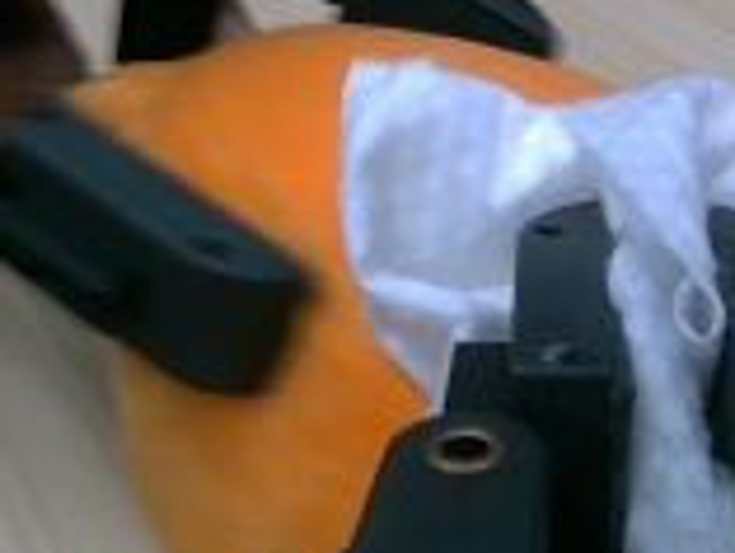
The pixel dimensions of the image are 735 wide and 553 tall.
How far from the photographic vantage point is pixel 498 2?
0.174 meters

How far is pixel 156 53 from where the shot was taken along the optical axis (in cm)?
19.3

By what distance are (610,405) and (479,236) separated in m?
0.034

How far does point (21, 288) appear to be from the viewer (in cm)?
29.9

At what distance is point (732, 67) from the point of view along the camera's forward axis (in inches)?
12.74

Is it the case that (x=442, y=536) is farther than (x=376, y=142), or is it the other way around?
(x=376, y=142)

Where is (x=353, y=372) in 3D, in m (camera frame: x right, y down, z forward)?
(-0.001, 0.009, 0.103)

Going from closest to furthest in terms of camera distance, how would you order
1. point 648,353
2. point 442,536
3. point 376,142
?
point 442,536 → point 648,353 → point 376,142

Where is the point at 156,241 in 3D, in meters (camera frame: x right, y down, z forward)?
(-0.019, -0.003, 0.101)

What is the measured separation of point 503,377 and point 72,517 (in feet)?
0.590

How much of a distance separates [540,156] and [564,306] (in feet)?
0.086

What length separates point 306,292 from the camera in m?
0.103

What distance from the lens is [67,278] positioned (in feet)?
0.390

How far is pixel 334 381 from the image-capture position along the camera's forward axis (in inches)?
4.08

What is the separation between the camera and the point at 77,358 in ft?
0.909

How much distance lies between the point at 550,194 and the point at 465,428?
0.037 meters

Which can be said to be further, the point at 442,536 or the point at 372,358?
the point at 372,358
